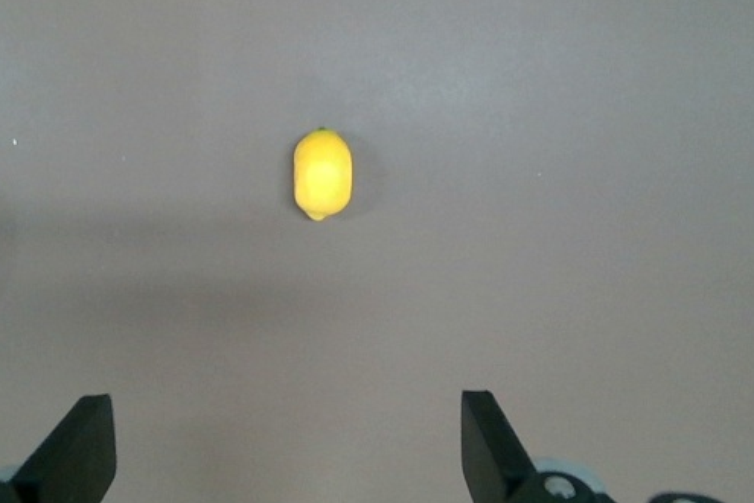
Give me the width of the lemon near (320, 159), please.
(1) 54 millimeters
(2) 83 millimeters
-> (1)
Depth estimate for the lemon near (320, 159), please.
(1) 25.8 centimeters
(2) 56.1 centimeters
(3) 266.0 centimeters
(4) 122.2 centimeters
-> (2)
